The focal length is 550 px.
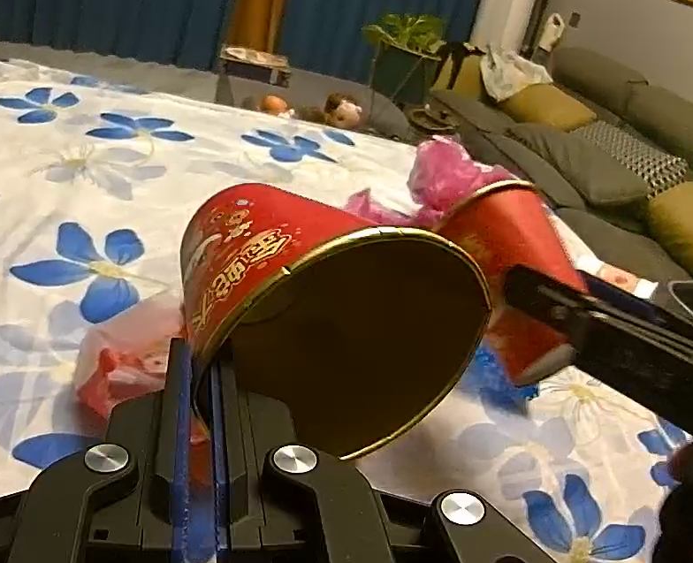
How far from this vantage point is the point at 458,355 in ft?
0.493

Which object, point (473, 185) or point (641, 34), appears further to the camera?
point (641, 34)

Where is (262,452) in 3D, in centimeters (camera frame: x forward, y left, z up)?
(8.8, 1.3, -2.9)

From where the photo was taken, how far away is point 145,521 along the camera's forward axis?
70mm

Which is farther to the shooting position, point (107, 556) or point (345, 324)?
point (345, 324)

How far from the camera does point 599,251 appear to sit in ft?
5.072

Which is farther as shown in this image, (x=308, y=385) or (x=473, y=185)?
(x=473, y=185)

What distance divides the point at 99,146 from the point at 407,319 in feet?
1.296

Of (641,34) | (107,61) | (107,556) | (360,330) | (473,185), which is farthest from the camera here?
(107,61)

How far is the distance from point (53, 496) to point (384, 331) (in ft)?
0.370

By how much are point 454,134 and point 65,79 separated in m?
0.805

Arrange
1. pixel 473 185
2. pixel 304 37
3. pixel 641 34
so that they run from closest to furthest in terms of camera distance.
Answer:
1. pixel 473 185
2. pixel 641 34
3. pixel 304 37

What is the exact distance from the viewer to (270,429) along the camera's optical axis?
9.4cm

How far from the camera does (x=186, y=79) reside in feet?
9.233

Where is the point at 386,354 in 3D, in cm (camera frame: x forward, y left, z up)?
(16.1, -1.3, -2.2)

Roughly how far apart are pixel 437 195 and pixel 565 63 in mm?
2864

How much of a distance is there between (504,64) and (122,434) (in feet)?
9.903

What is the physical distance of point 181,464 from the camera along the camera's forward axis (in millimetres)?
81

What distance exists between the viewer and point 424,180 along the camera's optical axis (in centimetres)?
48.8

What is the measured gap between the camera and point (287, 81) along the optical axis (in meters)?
1.768

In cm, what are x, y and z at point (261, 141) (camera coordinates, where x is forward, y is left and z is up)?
(57.7, 9.2, 15.4)

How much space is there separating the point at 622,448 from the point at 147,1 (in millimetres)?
3256

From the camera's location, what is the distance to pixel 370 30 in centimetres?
146.7
